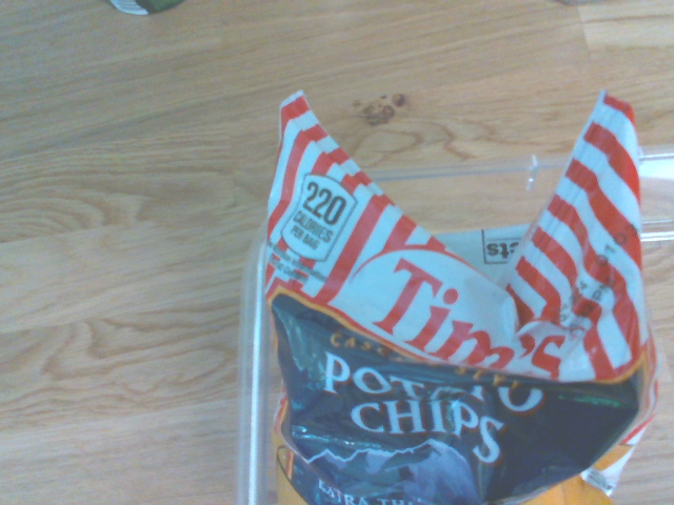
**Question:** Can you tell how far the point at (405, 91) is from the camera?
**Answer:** 35.0 centimeters

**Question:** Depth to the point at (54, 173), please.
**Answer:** 35.7 centimeters

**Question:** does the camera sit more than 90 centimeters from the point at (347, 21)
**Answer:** no

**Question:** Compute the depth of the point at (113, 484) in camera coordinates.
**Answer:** 31.2 centimeters

